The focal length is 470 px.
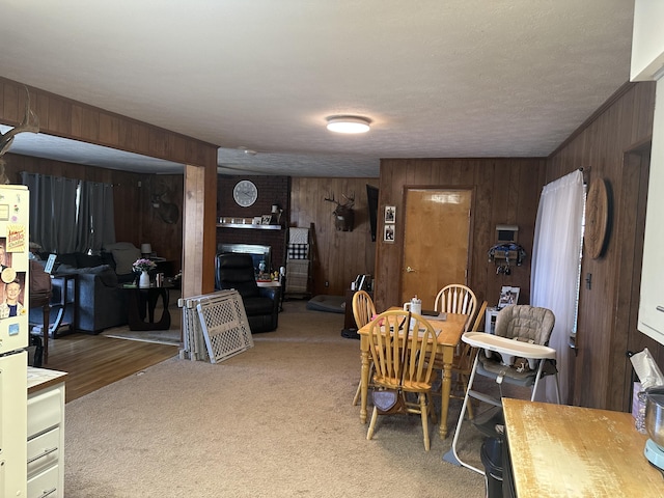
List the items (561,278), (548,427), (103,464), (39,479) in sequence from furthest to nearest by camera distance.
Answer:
1. (561,278)
2. (103,464)
3. (39,479)
4. (548,427)

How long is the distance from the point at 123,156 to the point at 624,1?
6.73 meters

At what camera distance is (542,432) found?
1663 millimetres

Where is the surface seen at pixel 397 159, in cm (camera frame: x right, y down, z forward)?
(83, -113, 594)

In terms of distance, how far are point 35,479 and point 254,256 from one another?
7.05m

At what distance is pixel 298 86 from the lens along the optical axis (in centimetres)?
285

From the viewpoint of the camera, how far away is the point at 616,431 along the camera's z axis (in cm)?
170

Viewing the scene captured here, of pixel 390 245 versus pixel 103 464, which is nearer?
pixel 103 464

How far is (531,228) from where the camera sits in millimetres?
5594

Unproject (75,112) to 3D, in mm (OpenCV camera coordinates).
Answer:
(-1881, -999, 3455)

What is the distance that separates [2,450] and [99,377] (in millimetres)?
2611

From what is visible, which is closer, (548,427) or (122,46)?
(548,427)

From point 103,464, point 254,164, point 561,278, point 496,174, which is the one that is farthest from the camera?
point 254,164

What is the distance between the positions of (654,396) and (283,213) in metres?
7.85

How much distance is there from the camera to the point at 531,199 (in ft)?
18.4

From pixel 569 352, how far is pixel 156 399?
129 inches

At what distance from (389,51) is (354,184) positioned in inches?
260

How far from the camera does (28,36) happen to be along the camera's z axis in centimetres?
223

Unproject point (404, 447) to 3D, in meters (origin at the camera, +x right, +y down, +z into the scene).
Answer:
(0.48, 1.32, 3.13)

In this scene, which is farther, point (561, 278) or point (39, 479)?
point (561, 278)

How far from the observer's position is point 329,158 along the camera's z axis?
6.18 meters

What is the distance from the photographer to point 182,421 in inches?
134

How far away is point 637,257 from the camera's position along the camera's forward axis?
103 inches
